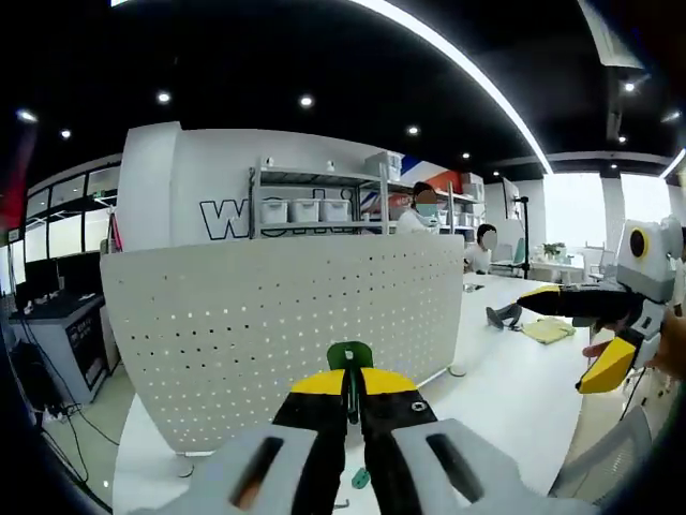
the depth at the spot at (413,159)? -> 3.71 m
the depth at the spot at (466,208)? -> 4.44 m
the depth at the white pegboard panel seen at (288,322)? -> 0.31 m
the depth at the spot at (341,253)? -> 0.34 m
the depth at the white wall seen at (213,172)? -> 2.16 m
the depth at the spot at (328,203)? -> 2.29 m
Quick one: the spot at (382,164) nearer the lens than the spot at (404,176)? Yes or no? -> Yes
